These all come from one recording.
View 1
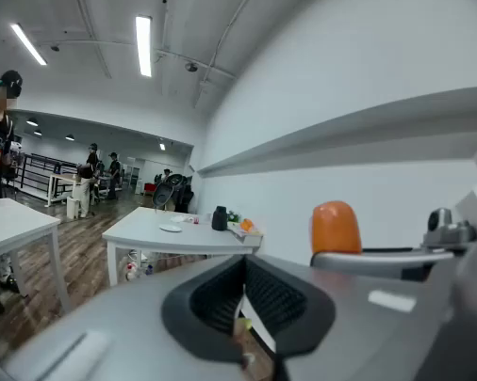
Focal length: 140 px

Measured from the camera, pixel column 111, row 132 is 4.12m away.
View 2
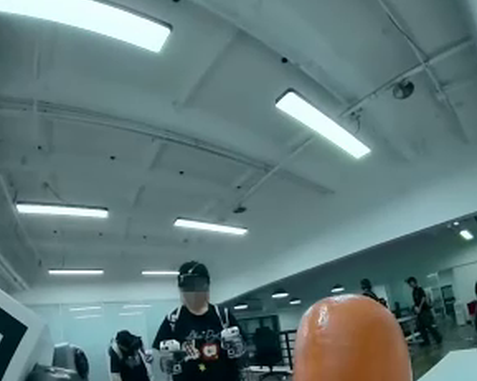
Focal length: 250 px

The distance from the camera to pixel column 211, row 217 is 5.54m.
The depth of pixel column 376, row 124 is 2.81m.
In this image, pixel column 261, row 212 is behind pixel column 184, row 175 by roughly 1.00m.
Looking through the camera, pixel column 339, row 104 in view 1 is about 0.49m away.
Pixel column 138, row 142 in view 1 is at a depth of 4.62m.
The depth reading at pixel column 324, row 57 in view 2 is 2.19m.
